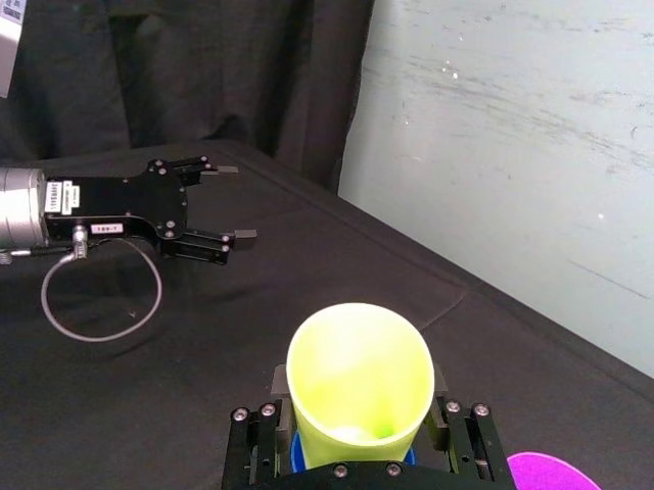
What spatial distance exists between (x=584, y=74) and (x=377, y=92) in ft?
1.323

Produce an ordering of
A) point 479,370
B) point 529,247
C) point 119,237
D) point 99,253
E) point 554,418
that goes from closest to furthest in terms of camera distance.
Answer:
point 119,237 → point 554,418 → point 479,370 → point 99,253 → point 529,247

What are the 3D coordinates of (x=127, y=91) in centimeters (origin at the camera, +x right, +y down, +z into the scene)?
(-34.3, -27.0, 67.2)

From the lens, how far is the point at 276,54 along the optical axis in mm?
755

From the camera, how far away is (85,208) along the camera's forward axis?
289 mm

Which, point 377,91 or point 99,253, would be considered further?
point 377,91

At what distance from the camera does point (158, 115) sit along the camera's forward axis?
0.733 metres

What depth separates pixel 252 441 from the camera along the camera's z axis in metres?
0.147

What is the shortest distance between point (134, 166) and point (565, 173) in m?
0.691

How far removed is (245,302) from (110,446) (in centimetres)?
17.3

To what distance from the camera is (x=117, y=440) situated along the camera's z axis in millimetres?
276

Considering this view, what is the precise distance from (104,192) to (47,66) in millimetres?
450

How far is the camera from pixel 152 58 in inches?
26.81

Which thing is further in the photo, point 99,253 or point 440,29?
point 440,29

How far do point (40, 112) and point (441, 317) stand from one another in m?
0.666

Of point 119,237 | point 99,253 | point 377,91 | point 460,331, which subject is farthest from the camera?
point 377,91

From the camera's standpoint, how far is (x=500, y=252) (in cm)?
75.7

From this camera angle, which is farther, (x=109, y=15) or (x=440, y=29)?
(x=440, y=29)

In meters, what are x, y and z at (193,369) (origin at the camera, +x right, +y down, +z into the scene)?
(-0.115, 0.098, 0.334)

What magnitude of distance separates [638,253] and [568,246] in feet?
0.312

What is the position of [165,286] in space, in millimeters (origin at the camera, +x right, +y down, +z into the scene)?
(-172, 36, 416)

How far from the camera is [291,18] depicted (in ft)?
2.414

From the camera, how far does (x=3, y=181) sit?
264mm
